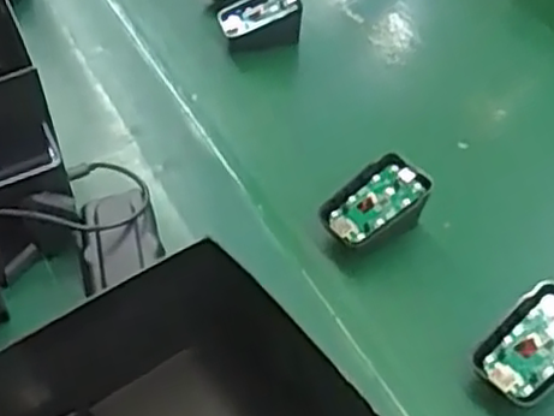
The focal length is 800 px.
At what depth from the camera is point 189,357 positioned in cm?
46.3

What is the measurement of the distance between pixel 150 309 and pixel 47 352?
61mm

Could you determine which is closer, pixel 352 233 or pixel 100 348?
pixel 100 348

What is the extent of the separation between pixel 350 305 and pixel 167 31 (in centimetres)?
39.9

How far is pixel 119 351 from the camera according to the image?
17.05 inches

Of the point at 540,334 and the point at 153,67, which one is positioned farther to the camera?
the point at 153,67

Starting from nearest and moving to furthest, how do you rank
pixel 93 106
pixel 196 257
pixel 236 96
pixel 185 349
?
pixel 196 257 < pixel 185 349 < pixel 93 106 < pixel 236 96

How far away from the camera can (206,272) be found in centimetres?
42.7

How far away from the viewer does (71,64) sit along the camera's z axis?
67.3 cm

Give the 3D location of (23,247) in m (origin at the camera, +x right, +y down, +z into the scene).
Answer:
(-0.167, 0.026, 0.514)

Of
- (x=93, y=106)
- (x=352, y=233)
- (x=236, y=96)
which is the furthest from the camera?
(x=236, y=96)

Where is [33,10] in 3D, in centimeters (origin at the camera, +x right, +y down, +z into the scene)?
(-23.2, -18.8, 74.2)

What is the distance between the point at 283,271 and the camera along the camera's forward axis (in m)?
0.511

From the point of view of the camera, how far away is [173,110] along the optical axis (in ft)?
2.069

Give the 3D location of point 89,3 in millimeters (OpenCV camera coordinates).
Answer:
(-180, -197, 755)

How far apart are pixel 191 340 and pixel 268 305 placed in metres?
0.058

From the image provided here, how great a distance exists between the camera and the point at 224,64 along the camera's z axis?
2.400ft

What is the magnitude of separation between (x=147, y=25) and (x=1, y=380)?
50.4 centimetres

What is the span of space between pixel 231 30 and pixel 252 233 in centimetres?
24.0

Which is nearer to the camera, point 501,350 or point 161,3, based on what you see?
point 501,350

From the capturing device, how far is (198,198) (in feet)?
1.854

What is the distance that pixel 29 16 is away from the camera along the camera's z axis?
2.399 ft

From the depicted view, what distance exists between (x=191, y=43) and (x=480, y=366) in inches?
17.33
